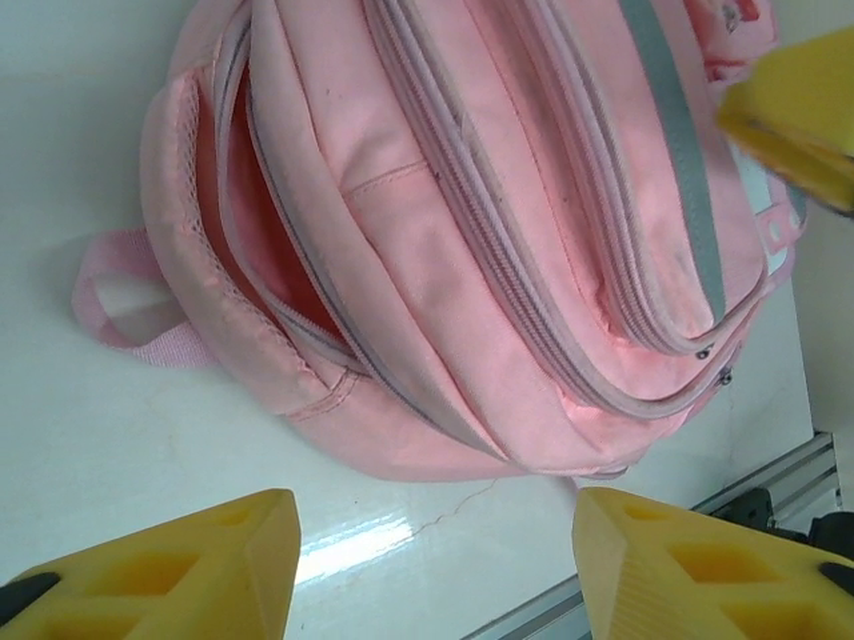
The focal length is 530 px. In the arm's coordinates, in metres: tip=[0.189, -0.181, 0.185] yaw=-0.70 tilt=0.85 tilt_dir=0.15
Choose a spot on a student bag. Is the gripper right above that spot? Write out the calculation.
Student bag: pixel (467, 227)
Going straight down, the gripper lands at: (200, 449)
Offset right in the image: about 0.053 m
Offset up in the image: about 0.077 m
Image right, in the arm's axes = (cos(yaw), sin(yaw)) = (cos(-0.70), sin(-0.70)) = (0.765, -0.644)
Image up, in the arm's axes = (-sin(yaw), cos(yaw)) = (0.644, 0.765)
Move = offset right * image right + offset up * image up = 0.053 * (0.765, -0.644) + 0.077 * (0.644, 0.765) = (0.090, 0.025) m
Target = tip + move = (0.189, -0.181) + (0.090, 0.025) = (0.279, -0.156) m
Length of the move = sqrt(0.090^2 + 0.025^2) = 0.093 m
Lined up (within 0.02 m)? 0.093 >= 0.02, so no
